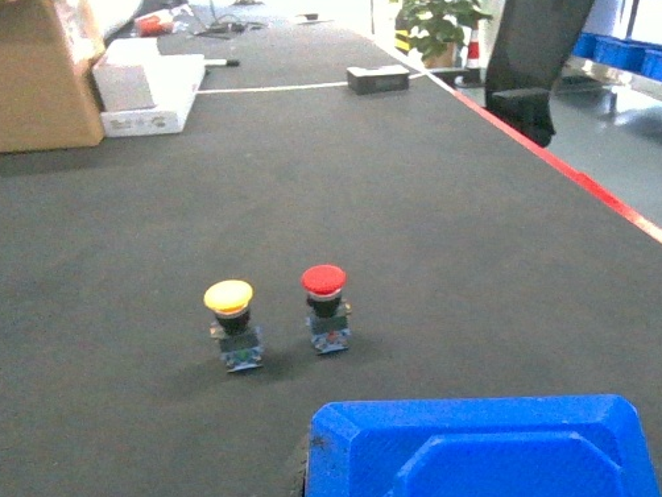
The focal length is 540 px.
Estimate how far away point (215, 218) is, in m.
0.746
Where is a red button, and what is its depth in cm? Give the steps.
Location: (322, 280)
Edge pixels: (301, 280), (346, 280)
Span in pixels = 346 − 301 = 45 px
Physical span ≈ 3.8 cm
Distance = focal length × physical span ÷ span in pixels = 540 × 3.8 ÷ 45 = 45.6 cm
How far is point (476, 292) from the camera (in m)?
0.592
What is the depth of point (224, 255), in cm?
66.0
